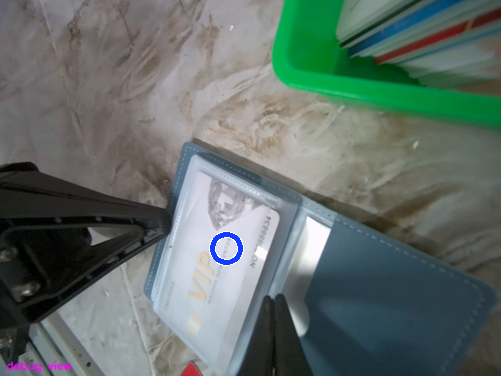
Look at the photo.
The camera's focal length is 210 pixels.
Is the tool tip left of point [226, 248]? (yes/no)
no
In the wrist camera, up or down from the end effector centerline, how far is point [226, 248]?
15 mm up
